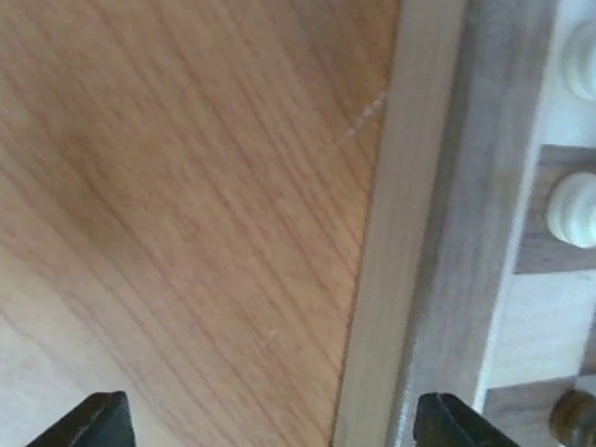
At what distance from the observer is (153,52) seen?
111 mm

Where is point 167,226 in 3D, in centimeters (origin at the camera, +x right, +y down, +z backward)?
(-2.8, 0.1, -12.3)

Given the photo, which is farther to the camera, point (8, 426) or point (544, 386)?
point (544, 386)

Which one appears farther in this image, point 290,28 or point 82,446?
point 290,28

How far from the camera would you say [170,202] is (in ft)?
0.399

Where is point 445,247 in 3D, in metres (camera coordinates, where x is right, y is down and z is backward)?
(0.031, 0.005, -0.123)

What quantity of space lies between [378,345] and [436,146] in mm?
49

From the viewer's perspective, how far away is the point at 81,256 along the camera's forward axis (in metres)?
0.117

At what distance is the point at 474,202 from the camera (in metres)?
0.123

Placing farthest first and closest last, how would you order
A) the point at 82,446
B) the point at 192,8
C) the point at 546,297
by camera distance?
the point at 546,297 → the point at 192,8 → the point at 82,446

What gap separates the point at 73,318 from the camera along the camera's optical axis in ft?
0.393

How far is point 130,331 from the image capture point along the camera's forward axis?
126 mm

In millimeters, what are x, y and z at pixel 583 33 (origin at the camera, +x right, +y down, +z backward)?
(58, -38, -119)

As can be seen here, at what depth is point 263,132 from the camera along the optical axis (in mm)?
126

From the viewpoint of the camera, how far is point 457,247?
0.125 m

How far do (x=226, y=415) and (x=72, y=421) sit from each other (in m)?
0.070

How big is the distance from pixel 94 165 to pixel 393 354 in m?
0.077

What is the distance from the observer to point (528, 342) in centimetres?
14.2

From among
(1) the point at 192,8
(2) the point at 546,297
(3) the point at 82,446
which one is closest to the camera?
(3) the point at 82,446

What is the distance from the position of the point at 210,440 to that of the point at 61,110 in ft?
0.285

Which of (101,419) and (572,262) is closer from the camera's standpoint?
(101,419)

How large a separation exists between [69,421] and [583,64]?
0.376ft

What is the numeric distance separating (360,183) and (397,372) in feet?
0.146
